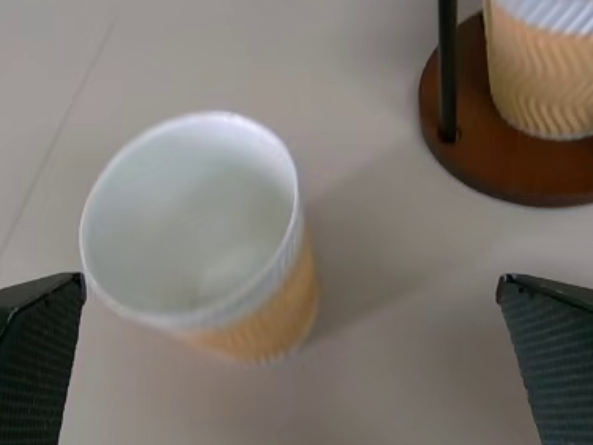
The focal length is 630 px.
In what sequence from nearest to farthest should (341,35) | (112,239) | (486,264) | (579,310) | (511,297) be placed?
(579,310)
(511,297)
(112,239)
(486,264)
(341,35)

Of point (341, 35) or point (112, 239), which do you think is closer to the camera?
point (112, 239)

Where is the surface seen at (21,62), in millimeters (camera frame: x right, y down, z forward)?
(-172, -101, 375)

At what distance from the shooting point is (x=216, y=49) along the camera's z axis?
1.116 ft

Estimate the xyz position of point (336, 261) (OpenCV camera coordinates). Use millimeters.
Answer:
(17, 17, 271)

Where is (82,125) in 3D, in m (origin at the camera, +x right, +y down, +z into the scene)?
(-0.119, -0.054, 0.339)

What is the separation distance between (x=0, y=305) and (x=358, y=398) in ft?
0.615

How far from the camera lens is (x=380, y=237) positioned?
0.895ft

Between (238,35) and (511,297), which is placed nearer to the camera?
(511,297)

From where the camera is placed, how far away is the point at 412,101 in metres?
0.299

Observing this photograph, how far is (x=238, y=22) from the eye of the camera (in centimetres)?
34.6

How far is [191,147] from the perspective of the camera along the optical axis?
0.219 m

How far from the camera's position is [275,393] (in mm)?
249

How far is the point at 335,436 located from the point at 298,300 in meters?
0.058

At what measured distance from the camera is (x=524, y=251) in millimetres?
259

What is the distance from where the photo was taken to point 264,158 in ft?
0.689

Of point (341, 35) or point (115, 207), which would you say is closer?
point (115, 207)

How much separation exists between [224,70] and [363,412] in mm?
191

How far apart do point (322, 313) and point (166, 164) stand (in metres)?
0.091

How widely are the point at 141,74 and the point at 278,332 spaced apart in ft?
0.624

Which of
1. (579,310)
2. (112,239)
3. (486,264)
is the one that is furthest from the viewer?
(486,264)

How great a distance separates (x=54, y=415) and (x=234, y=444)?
16.8 centimetres

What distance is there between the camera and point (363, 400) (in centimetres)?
24.2
